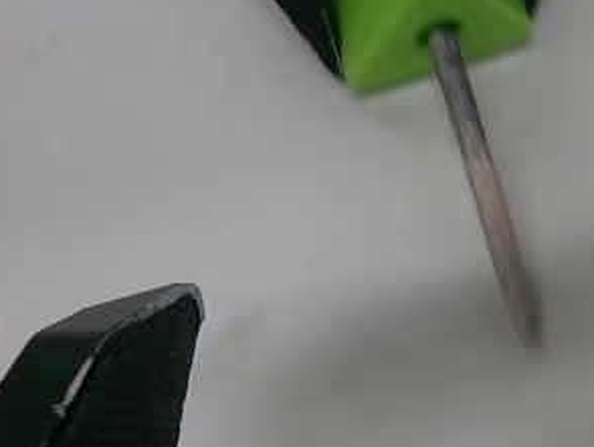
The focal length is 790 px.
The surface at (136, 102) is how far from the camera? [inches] approximately 5.8in
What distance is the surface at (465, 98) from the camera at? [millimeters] approximately 129mm
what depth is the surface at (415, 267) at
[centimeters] approximately 13.1cm
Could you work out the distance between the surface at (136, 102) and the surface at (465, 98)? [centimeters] approximately 5.9cm
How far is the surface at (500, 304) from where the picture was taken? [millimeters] approximately 127mm
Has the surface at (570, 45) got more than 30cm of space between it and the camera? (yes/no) no
